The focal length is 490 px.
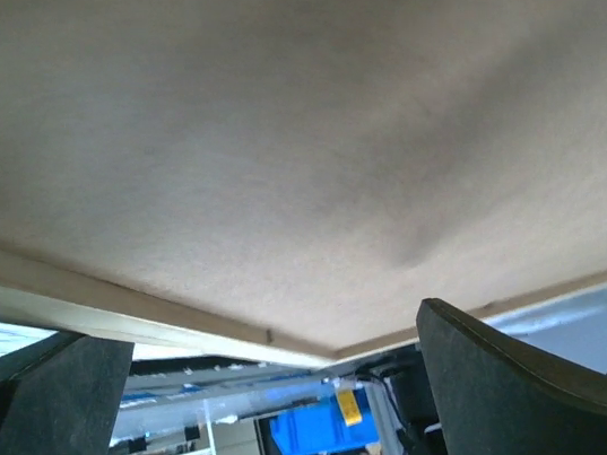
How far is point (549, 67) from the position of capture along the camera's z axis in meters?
0.08

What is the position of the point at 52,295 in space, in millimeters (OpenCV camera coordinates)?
(-52, 14, 97)

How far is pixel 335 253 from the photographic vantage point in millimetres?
141

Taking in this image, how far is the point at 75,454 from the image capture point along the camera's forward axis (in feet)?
0.33

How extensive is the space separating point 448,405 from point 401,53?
3.59 inches

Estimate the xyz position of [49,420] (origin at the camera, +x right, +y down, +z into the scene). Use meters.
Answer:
(-0.049, 0.037, 0.091)

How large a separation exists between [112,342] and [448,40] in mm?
107

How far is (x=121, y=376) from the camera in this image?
13.2cm

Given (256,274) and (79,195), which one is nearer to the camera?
(79,195)

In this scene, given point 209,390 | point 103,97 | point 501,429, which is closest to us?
point 103,97

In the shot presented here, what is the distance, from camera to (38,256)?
95 millimetres

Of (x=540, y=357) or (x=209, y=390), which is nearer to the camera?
(x=540, y=357)

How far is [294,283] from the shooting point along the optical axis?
0.16 m

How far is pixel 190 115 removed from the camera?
70 mm

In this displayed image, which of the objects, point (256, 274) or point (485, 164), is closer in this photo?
point (485, 164)

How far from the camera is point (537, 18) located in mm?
71

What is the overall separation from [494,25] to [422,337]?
9.8 cm

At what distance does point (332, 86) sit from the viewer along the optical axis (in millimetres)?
72

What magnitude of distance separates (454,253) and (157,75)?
137mm

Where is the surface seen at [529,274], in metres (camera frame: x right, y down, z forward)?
(0.113, 0.024, 0.246)

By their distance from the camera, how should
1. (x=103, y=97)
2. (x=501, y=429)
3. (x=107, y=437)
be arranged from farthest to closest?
(x=107, y=437)
(x=501, y=429)
(x=103, y=97)

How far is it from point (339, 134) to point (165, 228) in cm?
4.1

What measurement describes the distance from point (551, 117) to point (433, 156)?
0.95 inches
